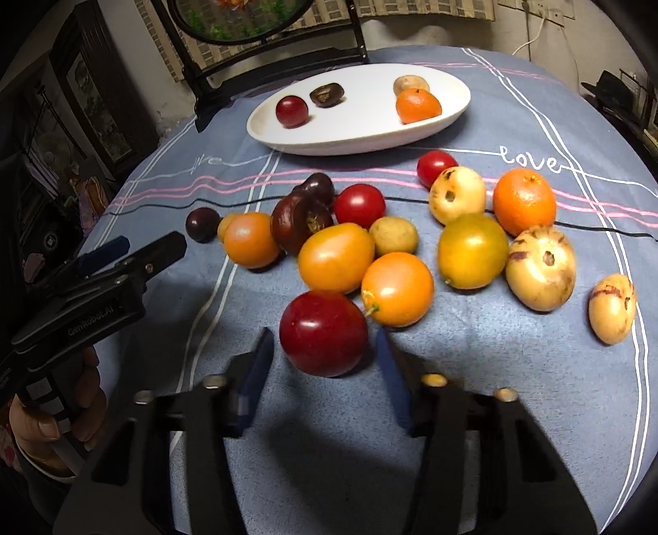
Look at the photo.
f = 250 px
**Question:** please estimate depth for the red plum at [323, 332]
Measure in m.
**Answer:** That's 0.096 m.

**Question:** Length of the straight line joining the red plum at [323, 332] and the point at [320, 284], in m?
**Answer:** Just about 0.033 m.

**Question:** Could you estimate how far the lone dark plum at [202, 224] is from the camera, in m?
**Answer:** Maybe 0.189 m.

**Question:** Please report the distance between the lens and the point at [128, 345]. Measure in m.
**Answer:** Roughly 0.161 m.

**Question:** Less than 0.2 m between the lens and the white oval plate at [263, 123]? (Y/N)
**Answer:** N.

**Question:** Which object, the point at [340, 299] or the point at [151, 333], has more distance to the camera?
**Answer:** The point at [151, 333] is the farther one.

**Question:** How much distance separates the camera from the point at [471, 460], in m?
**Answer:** That's 0.075 m.

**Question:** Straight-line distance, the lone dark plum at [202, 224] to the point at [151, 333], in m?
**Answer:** Somewhere around 0.098 m.

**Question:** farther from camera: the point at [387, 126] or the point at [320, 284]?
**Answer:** The farther one is the point at [387, 126].

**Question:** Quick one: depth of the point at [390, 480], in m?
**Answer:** About 0.080 m from the camera.

